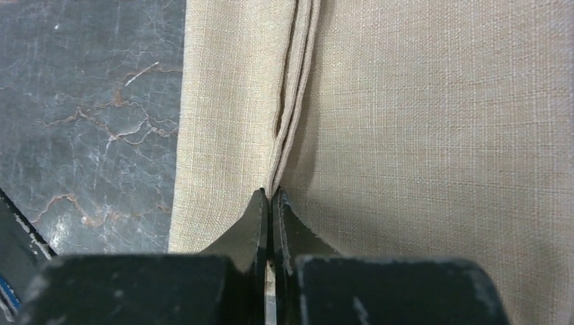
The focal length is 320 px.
(1) Between pixel (185, 263) and the napkin at (436, 108), which is further from where the shot was taken? Answer in a sentence.
Solution: I think the napkin at (436, 108).
(2) For the log: distance between pixel (127, 137) and pixel (414, 61) in centimetres? Tell me briefly.
Solution: Close to 18.0 centimetres.
(3) Pixel (93, 181) is how far from the camera in centimetres? Tell me briefly.
Solution: About 22.5 centimetres from the camera.
(4) Looking at this photo, what's the depth of pixel (301, 24) in centimetres? Tell me briefly.
Solution: Depth: 14.7 centimetres.
(5) Quick sanity check: pixel (82, 32) more than 12 centimetres out from the camera?
Solution: yes
(6) Which of these is closer to the viewer: pixel (127, 137) or pixel (410, 79)? Answer in a sentence.
Solution: The nearer one is pixel (410, 79).
(7) Give the depth of pixel (414, 61) relative to the camera. (Unit: centimetres) Answer in a sentence.
Solution: That's 13.0 centimetres.
